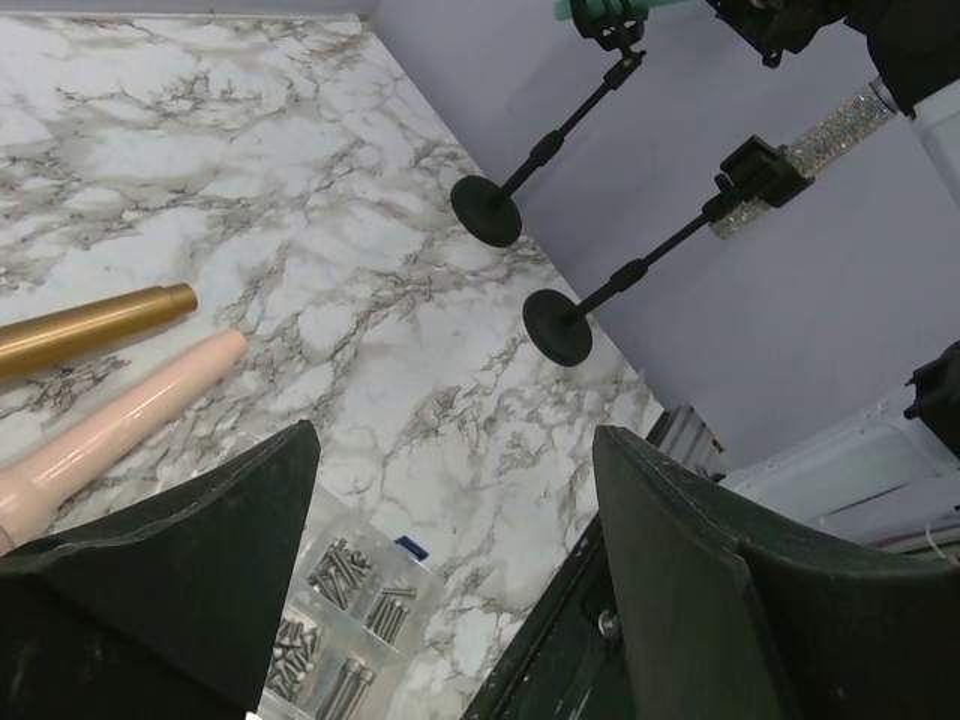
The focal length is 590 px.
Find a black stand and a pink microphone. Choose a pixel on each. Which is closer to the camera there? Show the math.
Black stand: at (758, 171), depth ≈ 56.2 cm
Pink microphone: at (45, 479), depth ≈ 34.0 cm
Comparison: 34.0 < 56.2
Closer: pink microphone
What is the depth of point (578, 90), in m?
0.761
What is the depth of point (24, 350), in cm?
37.0
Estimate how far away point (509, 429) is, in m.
0.641
